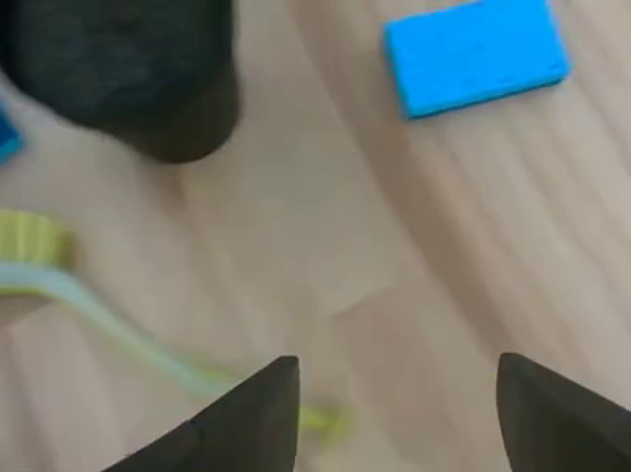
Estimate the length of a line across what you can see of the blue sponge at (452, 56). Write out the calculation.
Actual span ≈ 10.5 cm
Edge pixels: (394, 71), (557, 31)
Span in pixels = √((557 - 394)² + (71 - 31)²) = 168 px
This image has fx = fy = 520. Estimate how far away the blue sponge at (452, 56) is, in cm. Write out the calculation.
Depth = focal length × actual span / span in pixels = 520 × 10.5 / 168 = 32.5 cm
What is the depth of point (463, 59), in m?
0.318
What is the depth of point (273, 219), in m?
0.320
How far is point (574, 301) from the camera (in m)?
0.304
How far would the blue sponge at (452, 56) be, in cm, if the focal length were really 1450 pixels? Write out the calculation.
Depth = focal length × actual span / span in pixels = 1450 × 10.5 / 168 = 90.6 cm
